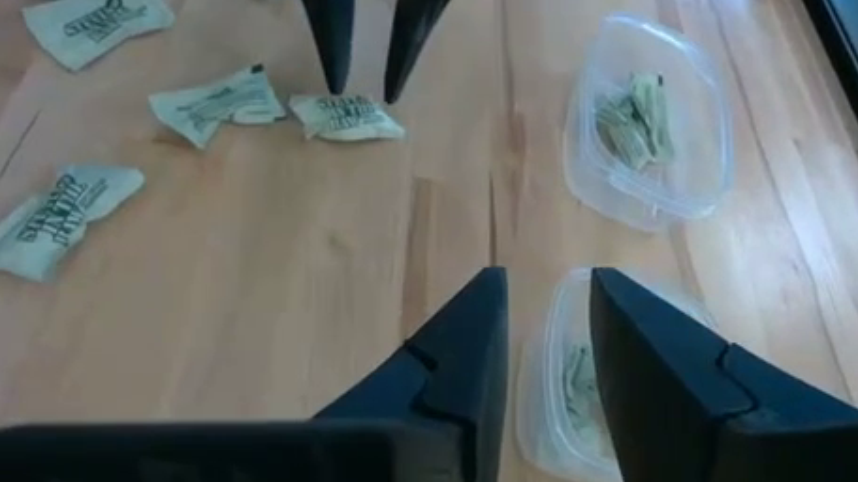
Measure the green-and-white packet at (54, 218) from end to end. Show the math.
Physical size: about 5.2 cm
Opposite edges: (3, 269), (107, 166)
Size in the image = sqrt((107 - 3)^2 + (269 - 166)^2) = 146 px
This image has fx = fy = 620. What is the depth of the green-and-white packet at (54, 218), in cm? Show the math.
Depth = focal length * physical size / size in the image = 620 * 5.2 / 146 = 22.1 cm
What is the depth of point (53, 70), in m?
0.270
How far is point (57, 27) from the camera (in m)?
0.277
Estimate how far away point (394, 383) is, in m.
0.066
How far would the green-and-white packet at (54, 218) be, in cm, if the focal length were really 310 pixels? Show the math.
Depth = focal length * physical size / size in the image = 310 * 5.2 / 146 = 11.0 cm
